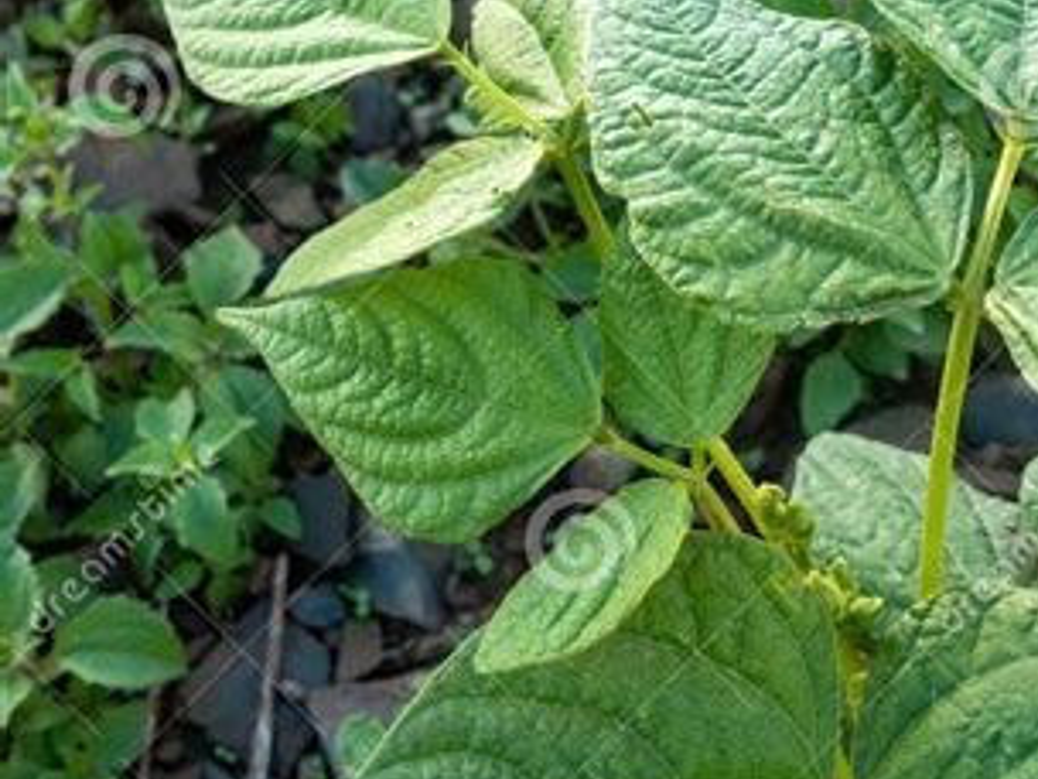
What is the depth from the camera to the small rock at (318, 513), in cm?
77.8
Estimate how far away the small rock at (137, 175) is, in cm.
83.1
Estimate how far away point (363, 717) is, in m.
0.74
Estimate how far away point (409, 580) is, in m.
0.77
